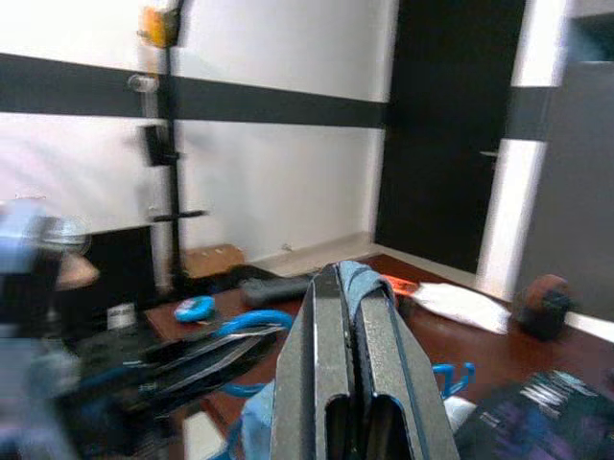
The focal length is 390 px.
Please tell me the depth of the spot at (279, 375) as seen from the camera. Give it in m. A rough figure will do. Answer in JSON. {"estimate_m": 0.08}
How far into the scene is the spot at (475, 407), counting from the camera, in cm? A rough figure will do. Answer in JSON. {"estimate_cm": 34}
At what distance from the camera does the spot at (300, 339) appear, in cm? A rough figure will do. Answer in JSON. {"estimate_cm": 8}
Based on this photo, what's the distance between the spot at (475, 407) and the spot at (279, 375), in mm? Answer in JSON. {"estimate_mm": 335}
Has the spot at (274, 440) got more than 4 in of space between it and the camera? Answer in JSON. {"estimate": false}
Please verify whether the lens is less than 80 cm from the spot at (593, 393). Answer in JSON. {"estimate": true}
